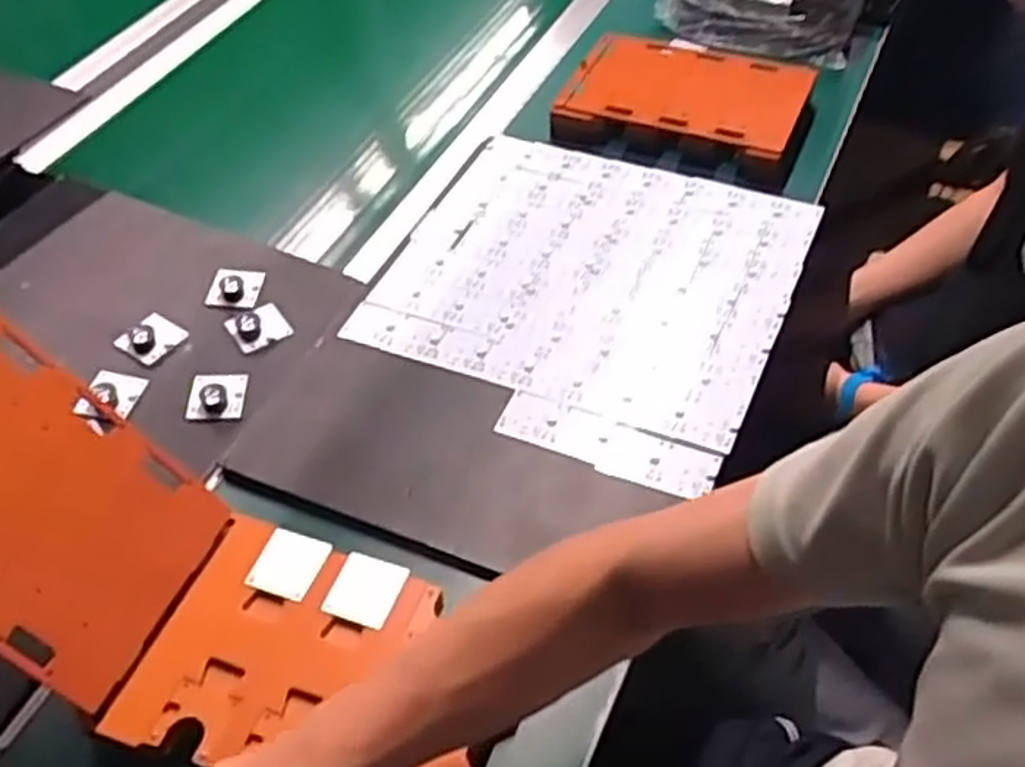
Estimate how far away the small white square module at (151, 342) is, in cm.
85.0
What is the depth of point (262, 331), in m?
0.859
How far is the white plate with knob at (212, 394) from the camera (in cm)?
81.5
